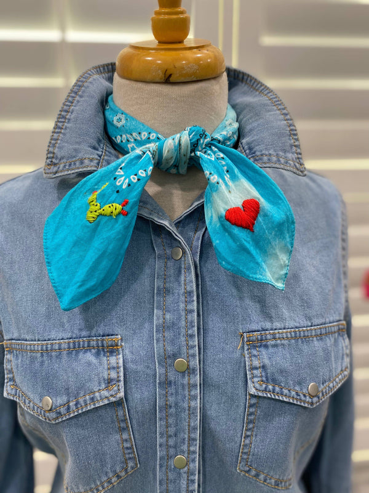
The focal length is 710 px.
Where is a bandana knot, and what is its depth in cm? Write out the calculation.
Location: (182, 150)
Edges: (157, 167), (206, 132)
Apparent size = √((206 − 157)² + (167 − 132)²) = 60 px
Real size ≈ 5.8 cm
Distance = focal length × real size / apparent size = 710 × 5.8 / 60 = 68.6 cm
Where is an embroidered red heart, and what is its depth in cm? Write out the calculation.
Location: (244, 214)
Edges: (229, 222), (259, 206)
Apparent size = √((259 − 229)² + (222 − 206)²) = 34 px
Real size ≈ 3.2 cm
Distance = focal length × real size / apparent size = 710 × 3.2 / 34 = 66.8 cm
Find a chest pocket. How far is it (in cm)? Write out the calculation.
Location: (288, 397)
Edges: (260, 482), (314, 326)
Apparent size = √((314 − 260)² + (482 − 326)²) = 165 px
Real size ≈ 16.7 cm
Distance = focal length × real size / apparent size = 710 × 16.7 / 165 = 71.9 cm
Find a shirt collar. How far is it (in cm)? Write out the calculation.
Location: (99, 151)
Edges: (55, 126), (293, 124)
Apparent size = √((293 − 55)² + (126 − 124)²) = 238 px
Real size ≈ 24.8 cm
Distance = focal length × real size / apparent size = 710 × 24.8 / 238 = 74.0 cm
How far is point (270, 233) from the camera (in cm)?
67.9
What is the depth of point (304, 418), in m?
0.74
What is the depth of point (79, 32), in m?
0.92
